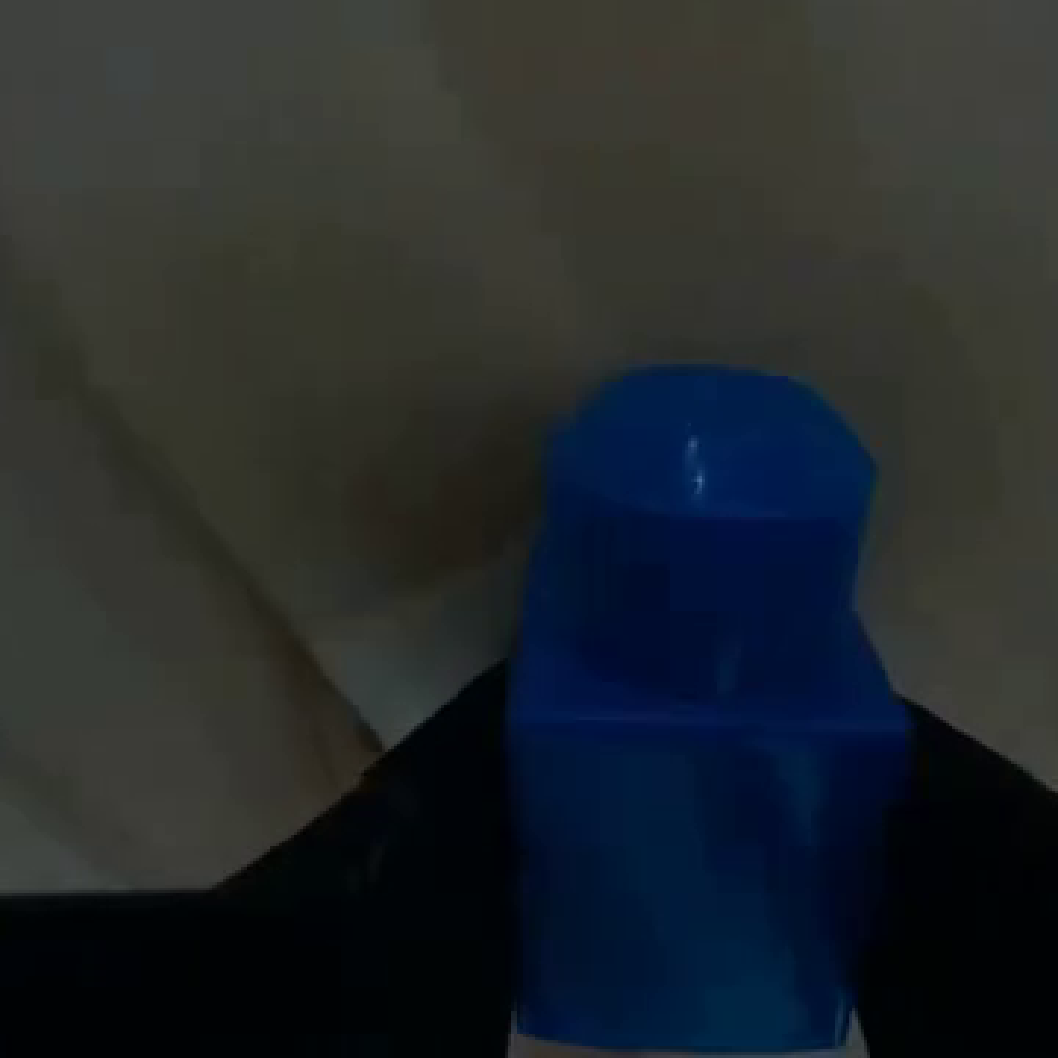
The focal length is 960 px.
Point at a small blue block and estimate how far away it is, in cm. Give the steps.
Pixel: (700, 636)
Edges: (506, 712), (906, 712)
Span in pixels = 906 - 506 = 400 px
Real span ≈ 3.2 cm
Depth = focal length × real span / span in pixels = 960 × 3.2 / 400 = 7.7 cm
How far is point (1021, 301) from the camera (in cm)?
8.5
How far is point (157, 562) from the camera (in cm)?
9.8
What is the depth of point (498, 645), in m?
0.10
